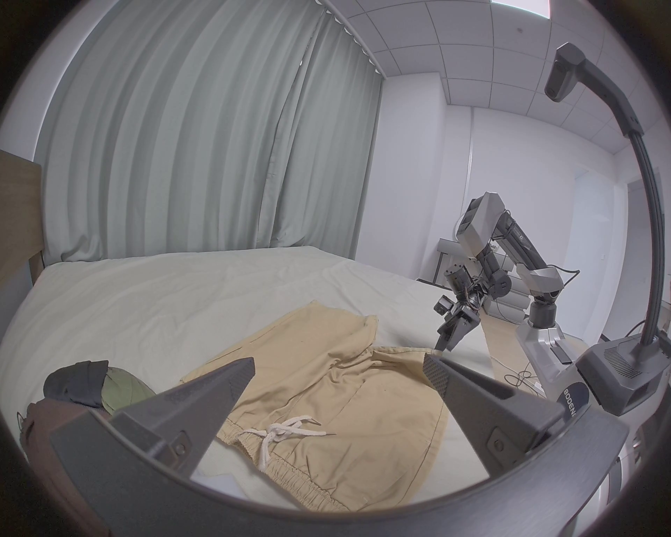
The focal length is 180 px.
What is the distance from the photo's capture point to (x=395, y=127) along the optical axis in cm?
183.1

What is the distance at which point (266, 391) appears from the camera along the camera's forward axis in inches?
8.54

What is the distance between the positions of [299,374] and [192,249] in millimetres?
1098

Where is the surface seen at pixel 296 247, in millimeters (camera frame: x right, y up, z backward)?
(-347, 187, -1575)

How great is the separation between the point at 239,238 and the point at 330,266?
692mm

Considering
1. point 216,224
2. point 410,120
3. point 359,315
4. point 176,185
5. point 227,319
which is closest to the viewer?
point 227,319

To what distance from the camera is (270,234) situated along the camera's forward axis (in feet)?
4.425

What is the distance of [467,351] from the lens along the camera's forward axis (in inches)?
17.70

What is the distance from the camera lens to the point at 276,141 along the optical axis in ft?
3.603

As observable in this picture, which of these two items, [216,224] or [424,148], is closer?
[216,224]

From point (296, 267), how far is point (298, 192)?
0.774 meters

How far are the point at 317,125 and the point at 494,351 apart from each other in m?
2.472

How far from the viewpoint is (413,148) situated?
1796 millimetres

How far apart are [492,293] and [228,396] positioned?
518 millimetres

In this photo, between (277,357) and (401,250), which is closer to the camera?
(277,357)

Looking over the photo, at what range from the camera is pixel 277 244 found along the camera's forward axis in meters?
1.461

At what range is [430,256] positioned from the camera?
2384 mm

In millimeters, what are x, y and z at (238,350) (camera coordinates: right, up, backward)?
(-198, -167, -323)

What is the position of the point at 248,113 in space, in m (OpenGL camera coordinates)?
(-0.564, 1.009, -0.873)

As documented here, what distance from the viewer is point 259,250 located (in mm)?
1244

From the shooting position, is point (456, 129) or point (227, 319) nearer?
point (227, 319)

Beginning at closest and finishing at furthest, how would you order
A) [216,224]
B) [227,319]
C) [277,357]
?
[277,357], [227,319], [216,224]

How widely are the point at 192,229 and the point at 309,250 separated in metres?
0.912
